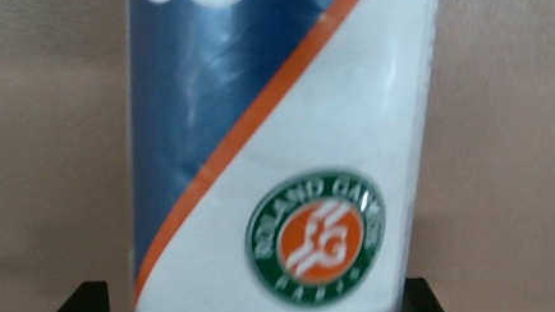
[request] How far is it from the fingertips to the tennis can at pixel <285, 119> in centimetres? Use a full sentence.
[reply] The separation between the fingertips and the tennis can at pixel <285, 119> measures 9.1 cm.
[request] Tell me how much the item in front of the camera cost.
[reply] Can't tell its price from the photo.
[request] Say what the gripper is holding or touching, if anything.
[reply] Possibly the item with the round logo; contact isn't clear.
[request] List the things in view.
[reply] A blue, white and orange package, dark gripper tips, a brown surface.
